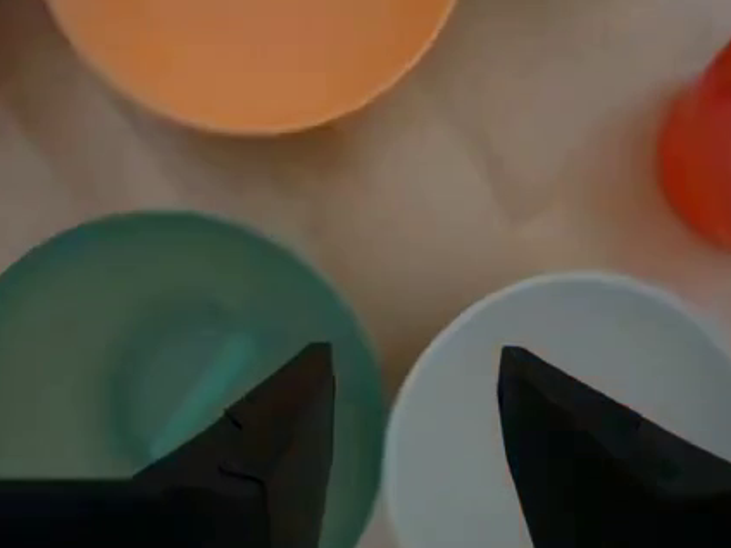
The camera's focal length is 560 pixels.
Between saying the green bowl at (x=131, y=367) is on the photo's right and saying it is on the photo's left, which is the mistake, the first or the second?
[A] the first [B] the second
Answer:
[A] the first
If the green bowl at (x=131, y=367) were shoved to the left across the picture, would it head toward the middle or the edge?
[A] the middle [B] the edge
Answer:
[B] the edge
